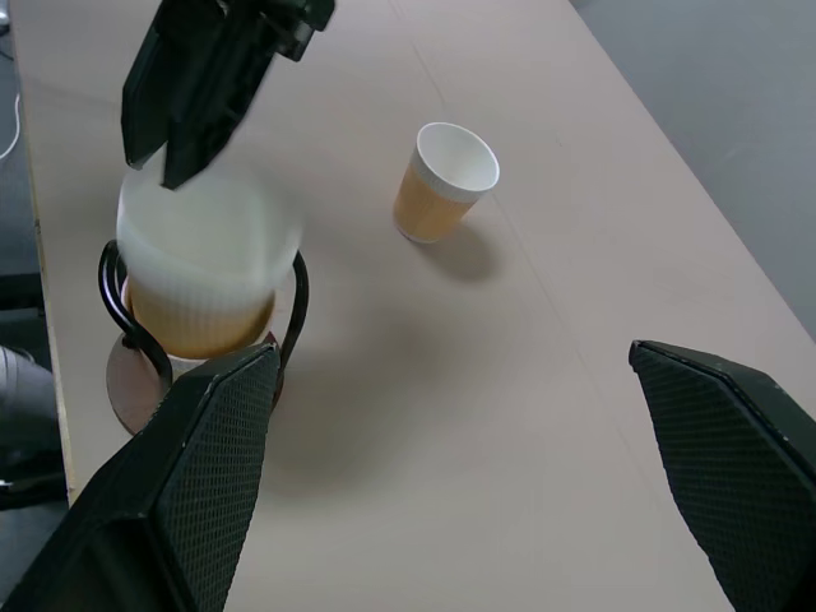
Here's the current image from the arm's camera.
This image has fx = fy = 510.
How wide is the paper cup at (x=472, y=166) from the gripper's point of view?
approx. 6.2 centimetres
